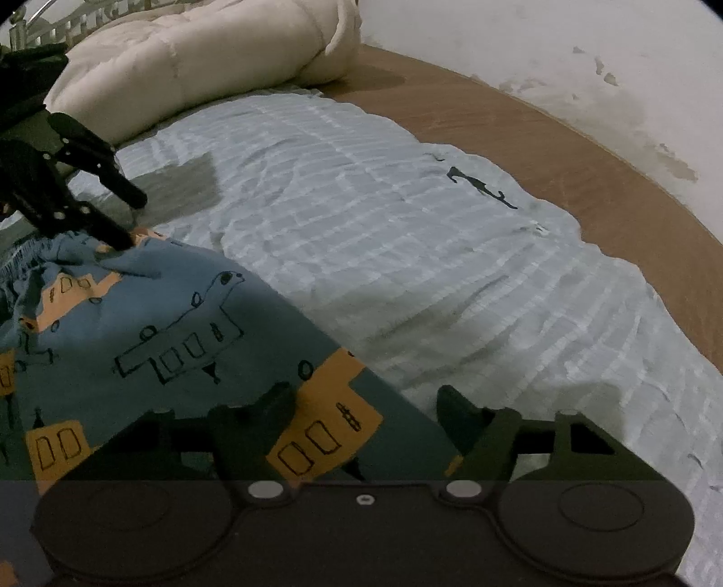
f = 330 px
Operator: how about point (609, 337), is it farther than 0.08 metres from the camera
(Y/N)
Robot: Y
